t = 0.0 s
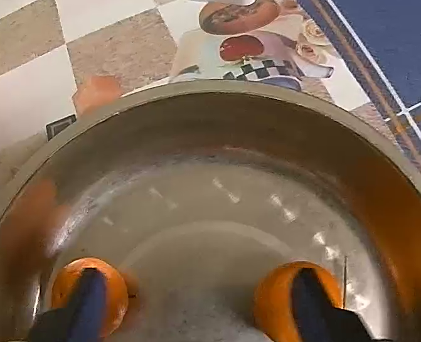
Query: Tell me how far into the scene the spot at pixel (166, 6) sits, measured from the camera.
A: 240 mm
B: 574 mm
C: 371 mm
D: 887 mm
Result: A
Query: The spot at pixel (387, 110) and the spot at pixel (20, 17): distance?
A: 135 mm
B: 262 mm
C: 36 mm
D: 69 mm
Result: B
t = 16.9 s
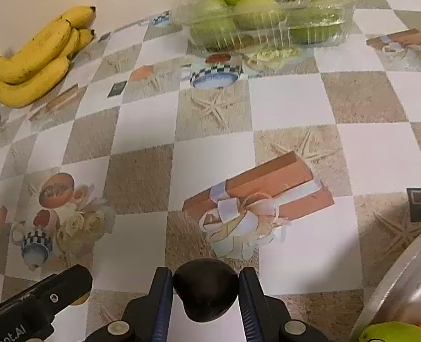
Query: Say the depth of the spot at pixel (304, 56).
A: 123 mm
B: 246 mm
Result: B
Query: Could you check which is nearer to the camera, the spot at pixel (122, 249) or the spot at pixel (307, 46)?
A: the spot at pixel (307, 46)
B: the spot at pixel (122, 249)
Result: B
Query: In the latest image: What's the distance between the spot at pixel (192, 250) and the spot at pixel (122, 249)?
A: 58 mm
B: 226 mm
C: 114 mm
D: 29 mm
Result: A
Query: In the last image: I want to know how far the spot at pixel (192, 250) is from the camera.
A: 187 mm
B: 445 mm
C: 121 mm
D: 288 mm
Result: A
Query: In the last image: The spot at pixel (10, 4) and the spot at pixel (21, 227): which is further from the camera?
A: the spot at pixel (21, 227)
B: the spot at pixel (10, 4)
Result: B
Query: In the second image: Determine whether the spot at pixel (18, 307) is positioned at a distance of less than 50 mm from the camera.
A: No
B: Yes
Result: A
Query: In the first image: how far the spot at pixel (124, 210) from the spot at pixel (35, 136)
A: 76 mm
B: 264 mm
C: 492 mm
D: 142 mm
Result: A
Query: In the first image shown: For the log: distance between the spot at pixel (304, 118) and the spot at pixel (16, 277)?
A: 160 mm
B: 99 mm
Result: A
